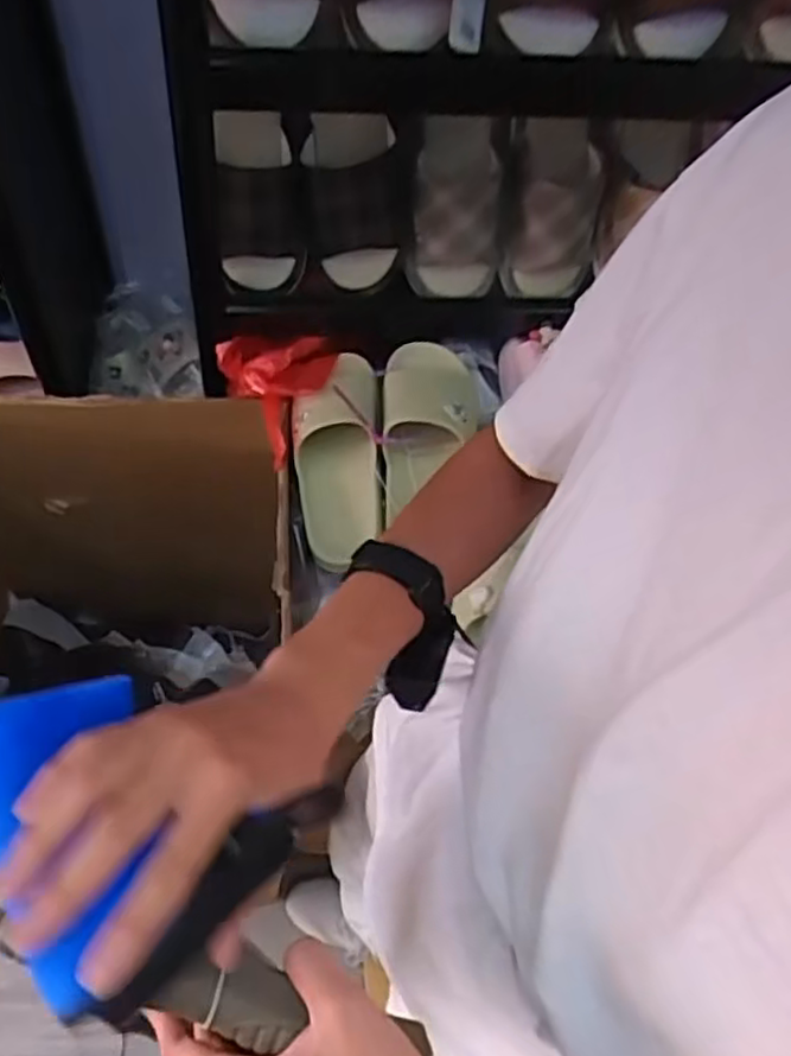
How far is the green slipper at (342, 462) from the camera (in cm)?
85.8
